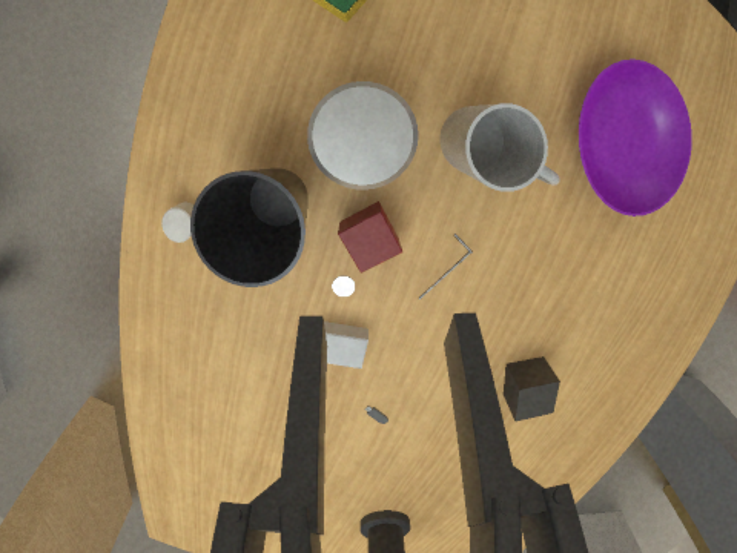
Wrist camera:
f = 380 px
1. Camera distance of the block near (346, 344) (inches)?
15.7 inches
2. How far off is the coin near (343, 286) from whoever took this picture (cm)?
39.8 centimeters
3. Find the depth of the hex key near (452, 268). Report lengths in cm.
39.2 centimeters
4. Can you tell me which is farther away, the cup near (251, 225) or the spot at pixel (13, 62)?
the spot at pixel (13, 62)
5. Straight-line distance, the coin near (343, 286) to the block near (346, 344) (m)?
0.062 meters
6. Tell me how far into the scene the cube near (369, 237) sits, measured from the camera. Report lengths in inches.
13.2 inches
